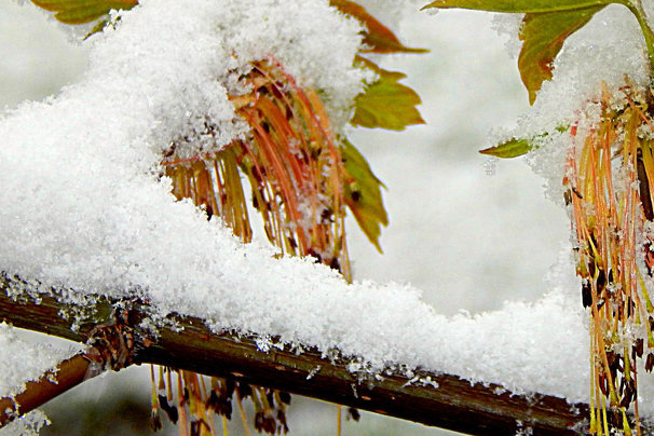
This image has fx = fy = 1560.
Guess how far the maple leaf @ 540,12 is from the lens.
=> 16.0 centimeters
